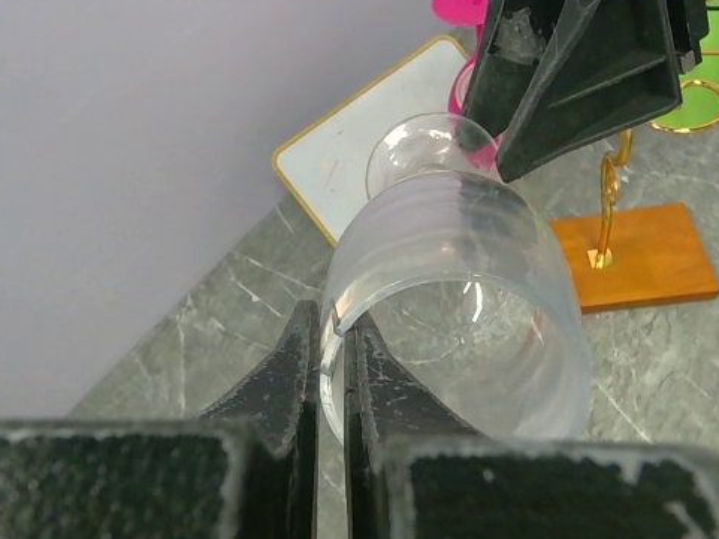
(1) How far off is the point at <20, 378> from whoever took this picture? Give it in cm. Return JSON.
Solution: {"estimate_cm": 67.0}
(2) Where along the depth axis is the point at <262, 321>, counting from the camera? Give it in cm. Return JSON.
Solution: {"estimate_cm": 75.4}
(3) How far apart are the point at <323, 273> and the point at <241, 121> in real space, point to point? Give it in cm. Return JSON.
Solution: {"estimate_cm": 22.2}
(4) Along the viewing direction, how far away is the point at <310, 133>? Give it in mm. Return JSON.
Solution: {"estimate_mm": 714}
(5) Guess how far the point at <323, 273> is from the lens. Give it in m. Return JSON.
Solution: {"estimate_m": 0.770}
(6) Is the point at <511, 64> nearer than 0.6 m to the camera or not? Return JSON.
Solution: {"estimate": true}
